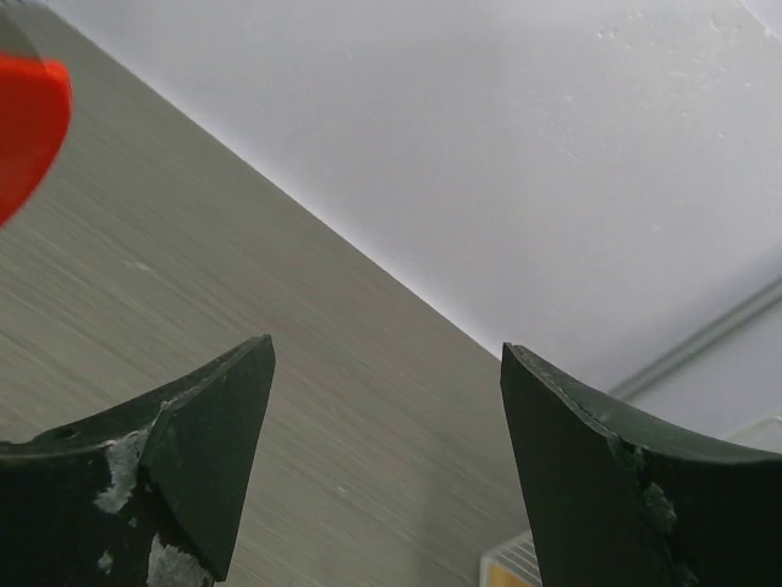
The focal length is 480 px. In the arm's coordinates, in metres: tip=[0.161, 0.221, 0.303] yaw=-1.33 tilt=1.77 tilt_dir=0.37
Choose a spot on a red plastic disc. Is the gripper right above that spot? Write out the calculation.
Red plastic disc: at (33, 86)
Spot straight below the gripper: below the image
Error right in the image ≈ -0.108 m
Error up in the image ≈ 0.005 m
Image right, in the arm's axes = (cos(yaw), sin(yaw)) = (cos(-1.33), sin(-1.33)) = (0.238, -0.971)
Image up, in the arm's axes = (-sin(yaw), cos(yaw)) = (0.971, 0.238)
Move = error right * image right + error up * image up = -0.108 * (0.238, -0.971) + 0.005 * (0.971, 0.238) = (-0.021, 0.106) m
Goal = tip + move = (0.161, 0.221) + (-0.021, 0.106) = (0.140, 0.327) m
Length of the move = sqrt((-0.021)^2 + 0.106^2) = 0.108 m
Lined up (within 0.02 m)? 0.108 >= 0.02, so no
